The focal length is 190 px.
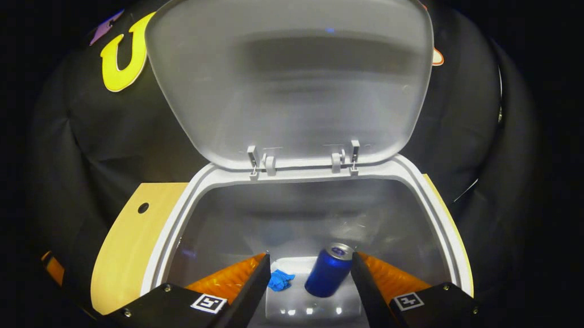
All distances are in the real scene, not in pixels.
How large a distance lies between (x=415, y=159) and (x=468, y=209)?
0.35m

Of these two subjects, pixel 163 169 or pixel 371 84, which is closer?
pixel 371 84

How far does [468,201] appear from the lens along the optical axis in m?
0.43

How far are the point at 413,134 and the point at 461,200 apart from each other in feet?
1.31

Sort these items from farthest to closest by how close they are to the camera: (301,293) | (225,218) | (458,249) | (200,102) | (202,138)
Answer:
(301,293) → (225,218) → (202,138) → (200,102) → (458,249)

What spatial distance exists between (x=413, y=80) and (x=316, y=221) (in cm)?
19.2

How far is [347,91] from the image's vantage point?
0.11 metres

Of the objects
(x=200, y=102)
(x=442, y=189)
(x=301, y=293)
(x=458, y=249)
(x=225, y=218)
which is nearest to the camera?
(x=458, y=249)

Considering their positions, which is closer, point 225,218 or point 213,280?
point 213,280

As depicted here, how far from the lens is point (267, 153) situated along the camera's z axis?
0.16m

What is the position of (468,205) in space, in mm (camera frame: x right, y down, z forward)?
(662, 156, 426)

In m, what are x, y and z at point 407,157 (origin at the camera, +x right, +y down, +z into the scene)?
(0.349, -0.031, 0.477)

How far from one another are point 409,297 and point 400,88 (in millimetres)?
147

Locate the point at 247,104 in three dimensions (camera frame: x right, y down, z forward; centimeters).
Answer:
(-3.2, -4.8, 12.1)

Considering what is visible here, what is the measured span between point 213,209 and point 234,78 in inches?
5.28

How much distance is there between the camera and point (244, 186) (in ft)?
0.54

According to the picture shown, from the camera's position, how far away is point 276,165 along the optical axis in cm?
16.1

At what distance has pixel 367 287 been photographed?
84mm

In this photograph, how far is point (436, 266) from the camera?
75mm

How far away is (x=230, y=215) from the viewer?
0.19 metres

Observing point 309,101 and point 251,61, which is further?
point 309,101

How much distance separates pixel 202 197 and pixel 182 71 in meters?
0.12

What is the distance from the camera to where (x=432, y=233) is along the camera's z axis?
0.297 ft
